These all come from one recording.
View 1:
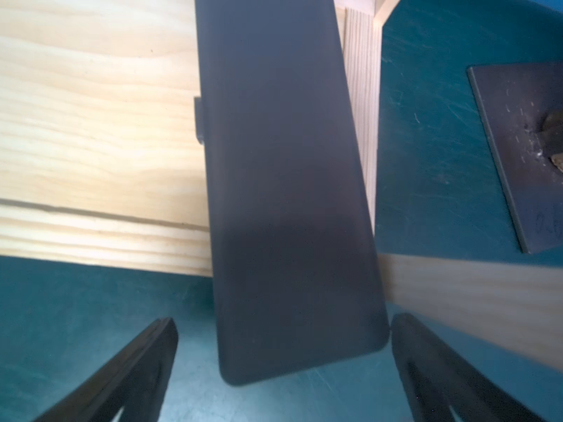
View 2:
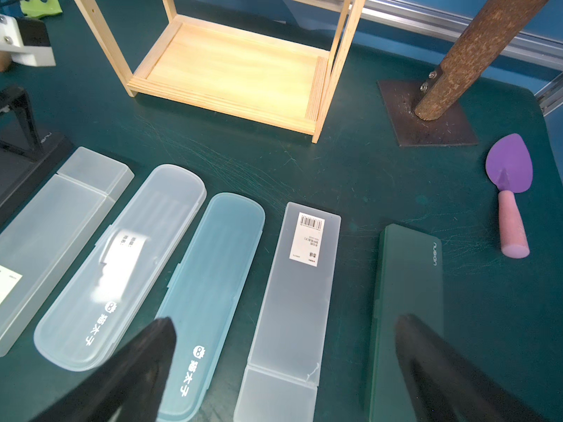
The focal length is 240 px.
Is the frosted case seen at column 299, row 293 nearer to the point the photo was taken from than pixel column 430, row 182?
Yes
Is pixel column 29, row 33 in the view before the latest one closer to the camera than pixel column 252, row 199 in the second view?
Yes
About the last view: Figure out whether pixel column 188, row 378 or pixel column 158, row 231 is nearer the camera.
pixel column 188, row 378
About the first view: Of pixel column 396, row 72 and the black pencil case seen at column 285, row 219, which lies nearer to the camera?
black pencil case seen at column 285, row 219
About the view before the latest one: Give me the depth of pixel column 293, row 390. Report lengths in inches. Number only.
5.4
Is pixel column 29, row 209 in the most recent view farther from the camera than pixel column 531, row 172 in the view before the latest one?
Yes
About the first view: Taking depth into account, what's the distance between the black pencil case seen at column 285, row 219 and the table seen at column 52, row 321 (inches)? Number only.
5.0
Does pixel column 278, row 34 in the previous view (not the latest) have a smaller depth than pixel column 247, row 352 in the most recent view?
Yes
